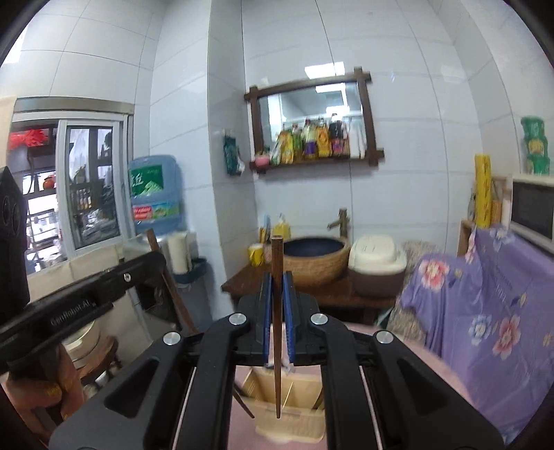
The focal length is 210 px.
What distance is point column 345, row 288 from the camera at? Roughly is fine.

about 833 millimeters

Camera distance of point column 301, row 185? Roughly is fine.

about 1214 millimeters

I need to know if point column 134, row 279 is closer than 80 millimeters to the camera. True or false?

false

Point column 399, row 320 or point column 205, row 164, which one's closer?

point column 399, row 320

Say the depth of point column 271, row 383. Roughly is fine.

about 290 millimeters

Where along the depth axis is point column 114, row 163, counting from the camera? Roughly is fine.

about 889 millimeters

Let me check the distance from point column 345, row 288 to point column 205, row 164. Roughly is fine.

about 848 millimeters

